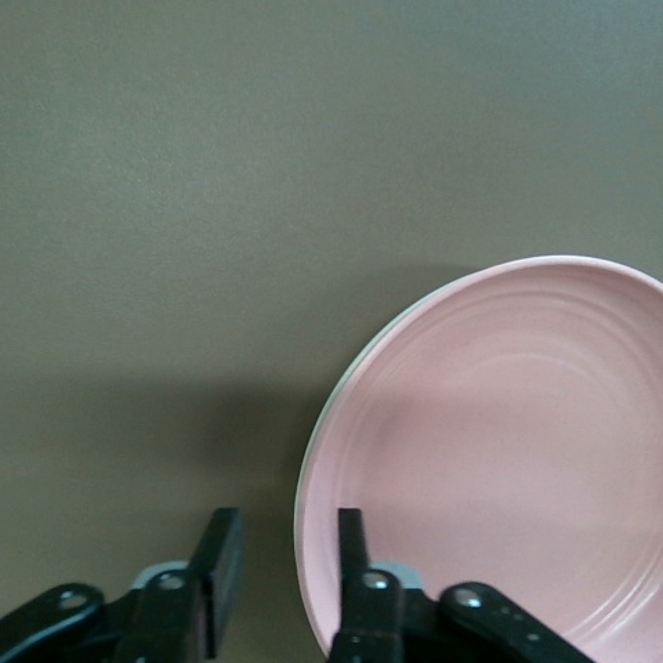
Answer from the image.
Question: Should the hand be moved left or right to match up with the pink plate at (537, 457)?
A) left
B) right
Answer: B) right

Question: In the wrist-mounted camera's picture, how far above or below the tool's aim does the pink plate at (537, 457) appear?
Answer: up by 16 mm

